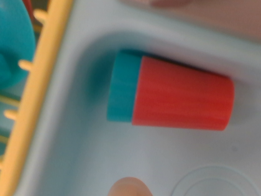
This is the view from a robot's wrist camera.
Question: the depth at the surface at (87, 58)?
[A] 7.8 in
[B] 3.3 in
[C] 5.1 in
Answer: A

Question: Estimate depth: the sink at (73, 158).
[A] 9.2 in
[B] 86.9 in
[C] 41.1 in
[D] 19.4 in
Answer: A

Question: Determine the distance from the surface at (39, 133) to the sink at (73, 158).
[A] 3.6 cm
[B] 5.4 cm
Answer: B

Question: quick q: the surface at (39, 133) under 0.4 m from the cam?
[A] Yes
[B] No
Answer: A

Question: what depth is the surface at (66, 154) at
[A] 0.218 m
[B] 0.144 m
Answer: A

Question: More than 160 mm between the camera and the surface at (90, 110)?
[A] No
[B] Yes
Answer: B

